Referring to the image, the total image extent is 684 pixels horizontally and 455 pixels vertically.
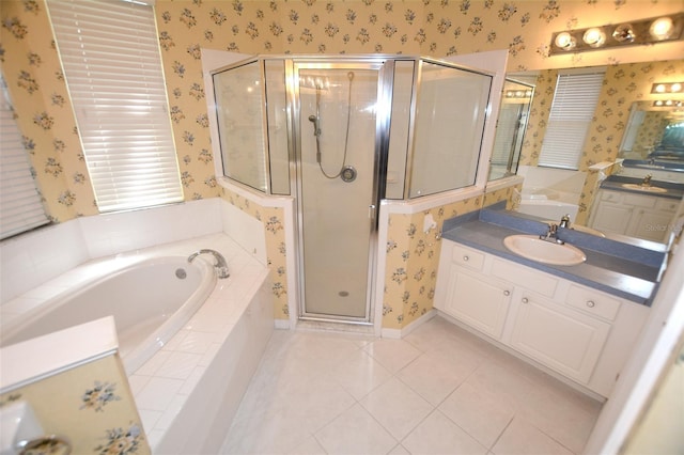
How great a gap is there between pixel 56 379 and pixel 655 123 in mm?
2642

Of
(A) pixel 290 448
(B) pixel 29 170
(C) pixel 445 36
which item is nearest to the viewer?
(A) pixel 290 448

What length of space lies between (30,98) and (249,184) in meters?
1.30

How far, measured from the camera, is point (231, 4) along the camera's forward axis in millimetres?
2162

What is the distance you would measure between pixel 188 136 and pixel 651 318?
9.16ft

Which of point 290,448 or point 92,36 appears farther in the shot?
point 92,36

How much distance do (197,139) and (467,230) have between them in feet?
7.32

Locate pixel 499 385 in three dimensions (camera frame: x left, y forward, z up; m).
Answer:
(-0.97, 1.79, -0.97)

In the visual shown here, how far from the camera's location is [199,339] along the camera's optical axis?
1405 mm

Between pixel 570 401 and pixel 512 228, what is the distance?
113 centimetres

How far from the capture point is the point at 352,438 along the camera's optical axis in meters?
1.47

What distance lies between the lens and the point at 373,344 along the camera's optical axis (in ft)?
6.90

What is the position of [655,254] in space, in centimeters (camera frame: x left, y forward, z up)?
(-175, 162, -15)

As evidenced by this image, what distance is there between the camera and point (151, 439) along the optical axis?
959 mm

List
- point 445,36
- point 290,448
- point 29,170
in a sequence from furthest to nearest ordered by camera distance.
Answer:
point 445,36
point 29,170
point 290,448

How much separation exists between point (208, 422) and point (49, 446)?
74cm

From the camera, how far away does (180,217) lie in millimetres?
2432

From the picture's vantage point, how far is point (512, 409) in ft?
5.37

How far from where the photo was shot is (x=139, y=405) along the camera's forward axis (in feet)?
3.49

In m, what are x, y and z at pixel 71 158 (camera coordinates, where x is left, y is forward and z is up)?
(1.79, 1.92, 0.46)

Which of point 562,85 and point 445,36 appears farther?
point 445,36

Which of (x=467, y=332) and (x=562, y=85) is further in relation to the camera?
(x=467, y=332)

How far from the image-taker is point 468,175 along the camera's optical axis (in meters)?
2.28
